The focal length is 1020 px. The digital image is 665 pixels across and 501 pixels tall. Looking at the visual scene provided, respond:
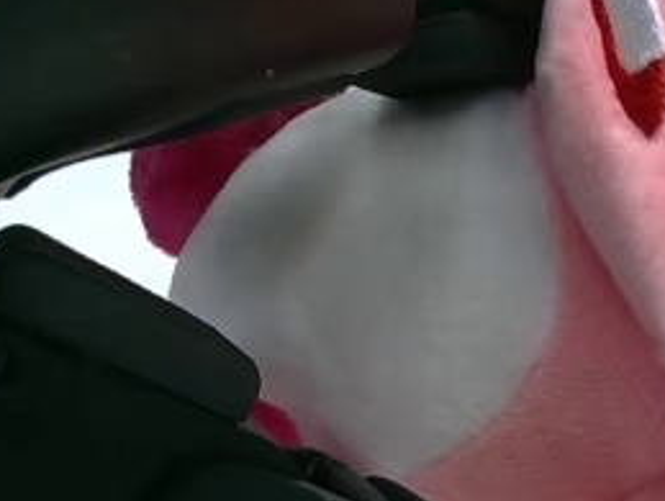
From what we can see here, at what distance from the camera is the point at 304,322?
0.122 metres

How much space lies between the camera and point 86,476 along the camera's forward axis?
8.7 cm

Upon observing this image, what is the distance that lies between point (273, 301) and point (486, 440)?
0.031 meters

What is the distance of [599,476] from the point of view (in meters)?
0.119

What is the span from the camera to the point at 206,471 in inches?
3.56

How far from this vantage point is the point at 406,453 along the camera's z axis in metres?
0.115

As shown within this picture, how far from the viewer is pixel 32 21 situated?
0.069 metres

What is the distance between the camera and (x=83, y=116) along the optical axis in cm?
7.3

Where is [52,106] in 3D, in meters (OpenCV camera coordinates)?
(-0.019, -0.010, 0.071)

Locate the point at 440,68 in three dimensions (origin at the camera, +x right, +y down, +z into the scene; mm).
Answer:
(12, -20, 114)

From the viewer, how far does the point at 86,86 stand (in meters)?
0.072

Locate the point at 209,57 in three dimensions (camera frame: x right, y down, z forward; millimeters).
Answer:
(-9, -14, 77)

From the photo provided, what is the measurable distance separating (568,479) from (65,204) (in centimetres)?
29.5

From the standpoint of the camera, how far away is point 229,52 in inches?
3.07
